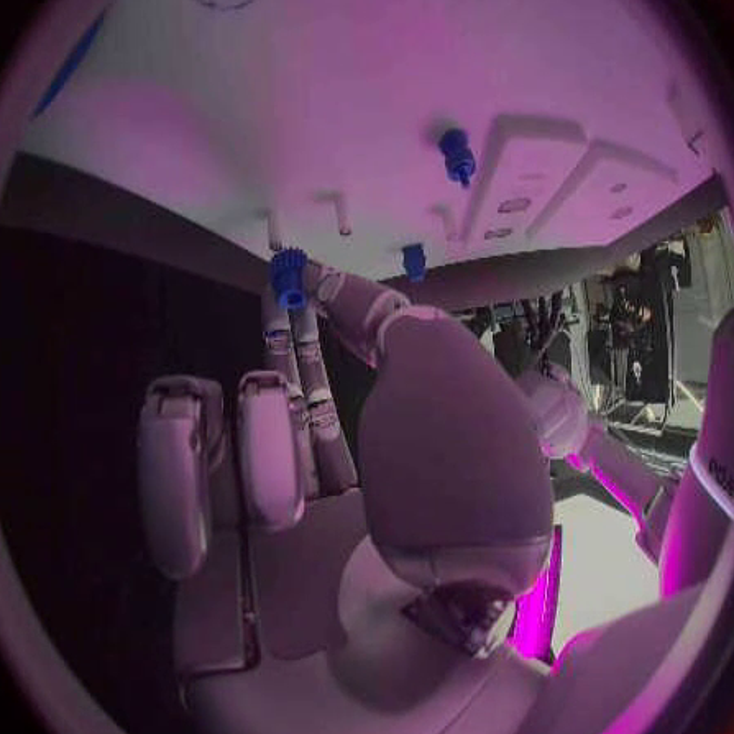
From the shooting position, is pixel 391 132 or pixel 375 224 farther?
pixel 375 224

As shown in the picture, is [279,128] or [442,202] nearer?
[279,128]

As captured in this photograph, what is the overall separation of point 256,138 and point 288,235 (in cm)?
7.3

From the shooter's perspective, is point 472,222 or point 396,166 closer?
point 396,166

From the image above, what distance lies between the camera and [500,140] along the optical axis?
0.072 meters

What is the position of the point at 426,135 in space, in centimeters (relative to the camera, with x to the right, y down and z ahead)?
(2.7, -8.4, 7.7)

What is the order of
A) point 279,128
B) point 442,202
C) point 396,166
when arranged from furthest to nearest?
1. point 442,202
2. point 396,166
3. point 279,128

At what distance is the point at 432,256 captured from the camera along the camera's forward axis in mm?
210

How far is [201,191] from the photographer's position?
7.7 centimetres

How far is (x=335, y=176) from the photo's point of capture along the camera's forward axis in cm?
9.6

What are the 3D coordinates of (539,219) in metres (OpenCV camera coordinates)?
(0.142, -0.096, 0.134)

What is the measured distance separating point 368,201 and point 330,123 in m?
0.055

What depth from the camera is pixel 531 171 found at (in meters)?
0.085

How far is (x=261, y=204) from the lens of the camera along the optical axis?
0.102 meters

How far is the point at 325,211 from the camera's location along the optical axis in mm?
122

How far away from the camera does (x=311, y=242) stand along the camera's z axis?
152 mm

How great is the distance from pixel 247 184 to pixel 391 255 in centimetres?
14.0

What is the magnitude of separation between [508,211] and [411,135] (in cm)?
9.3

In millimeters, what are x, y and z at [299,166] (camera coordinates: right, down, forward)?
(-31, -76, 85)

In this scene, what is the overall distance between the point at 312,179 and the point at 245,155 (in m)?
0.036

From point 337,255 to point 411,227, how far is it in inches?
2.59

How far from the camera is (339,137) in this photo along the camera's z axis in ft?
0.245

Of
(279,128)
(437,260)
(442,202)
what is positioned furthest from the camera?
(437,260)
